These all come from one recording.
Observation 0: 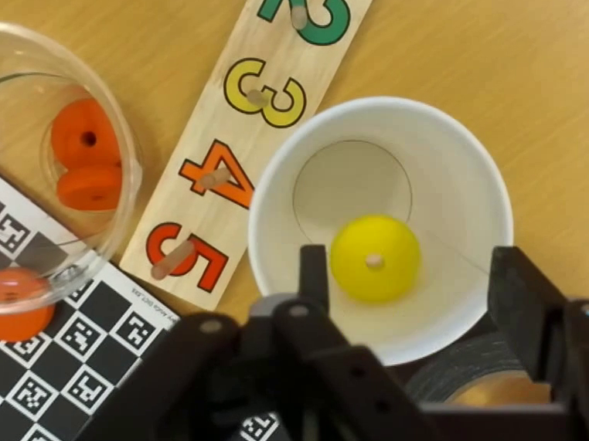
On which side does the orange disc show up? left
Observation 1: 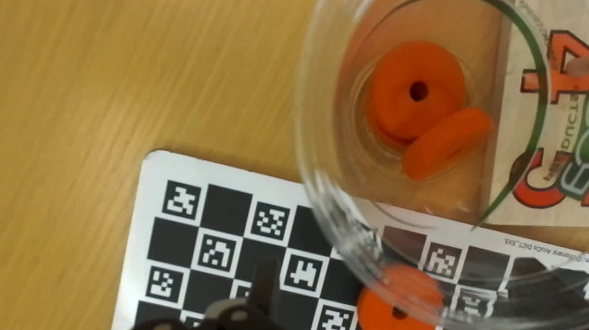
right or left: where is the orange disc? right
